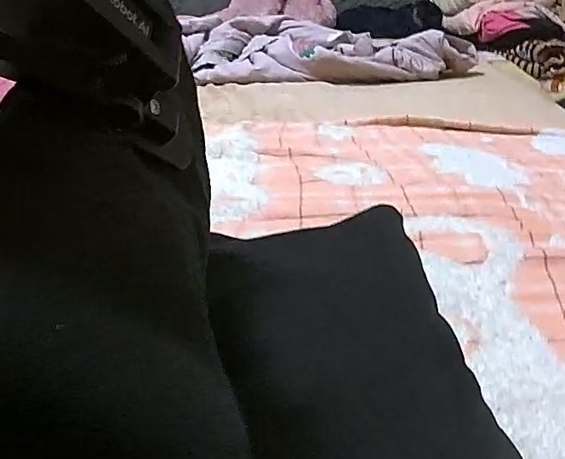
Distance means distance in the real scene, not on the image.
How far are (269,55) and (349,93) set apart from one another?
0.753ft

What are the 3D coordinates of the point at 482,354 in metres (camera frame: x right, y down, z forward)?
(0.093, 0.054, 0.222)

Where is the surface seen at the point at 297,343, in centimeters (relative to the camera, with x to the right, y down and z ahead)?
(0.6, 4.5, 20.2)

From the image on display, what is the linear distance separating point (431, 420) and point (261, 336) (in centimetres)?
7.7

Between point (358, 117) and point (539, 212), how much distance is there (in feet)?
1.14

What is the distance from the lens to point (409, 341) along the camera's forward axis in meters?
0.20

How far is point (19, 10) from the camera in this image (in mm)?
88

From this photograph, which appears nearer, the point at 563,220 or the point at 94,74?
the point at 94,74

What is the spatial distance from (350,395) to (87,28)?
14.3cm

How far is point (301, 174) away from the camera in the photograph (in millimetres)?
459

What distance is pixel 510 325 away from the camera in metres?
0.24

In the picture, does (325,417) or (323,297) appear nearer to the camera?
(325,417)

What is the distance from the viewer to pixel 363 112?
0.70 metres

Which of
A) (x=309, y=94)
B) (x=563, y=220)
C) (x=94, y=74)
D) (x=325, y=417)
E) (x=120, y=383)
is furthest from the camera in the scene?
(x=309, y=94)

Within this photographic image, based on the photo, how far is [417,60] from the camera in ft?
3.07

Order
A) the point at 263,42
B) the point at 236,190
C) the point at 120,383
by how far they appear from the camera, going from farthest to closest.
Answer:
the point at 263,42 > the point at 236,190 > the point at 120,383

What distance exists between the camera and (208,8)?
1875mm

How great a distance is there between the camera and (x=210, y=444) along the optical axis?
0.274 feet

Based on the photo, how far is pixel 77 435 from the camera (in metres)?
0.07

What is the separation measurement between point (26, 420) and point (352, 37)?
106.5 cm

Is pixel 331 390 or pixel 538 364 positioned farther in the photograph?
pixel 538 364

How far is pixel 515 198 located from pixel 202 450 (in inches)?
15.00

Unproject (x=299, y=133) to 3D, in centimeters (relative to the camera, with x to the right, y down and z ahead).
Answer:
(2.1, -11.1, 59.7)
